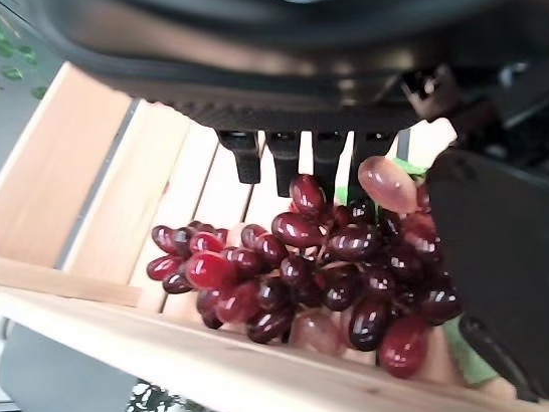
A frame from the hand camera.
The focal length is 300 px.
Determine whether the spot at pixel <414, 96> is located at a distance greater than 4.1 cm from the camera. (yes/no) yes
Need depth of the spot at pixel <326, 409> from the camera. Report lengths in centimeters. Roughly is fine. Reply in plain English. Estimated at 6 cm.
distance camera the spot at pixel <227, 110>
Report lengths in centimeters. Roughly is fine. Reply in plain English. The spot at pixel <227, 110> sits about 8 cm away.
